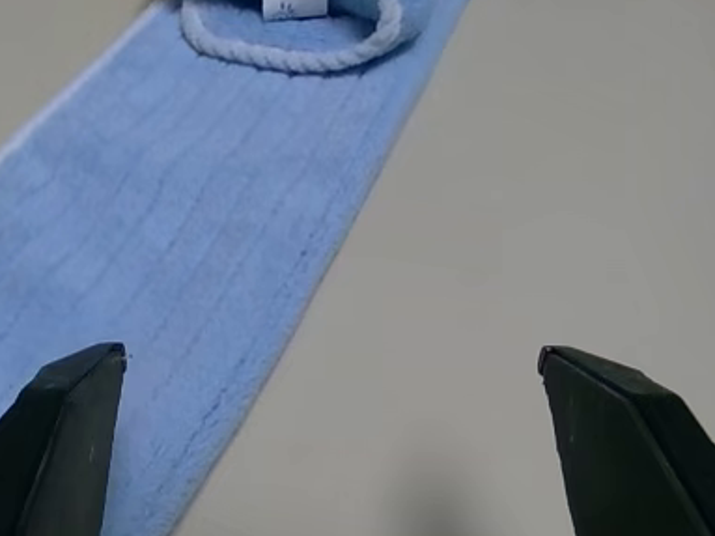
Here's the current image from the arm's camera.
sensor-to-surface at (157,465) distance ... 17.6 centimeters
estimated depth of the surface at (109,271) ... 21.5 centimeters
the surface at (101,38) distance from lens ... 30.4 centimeters
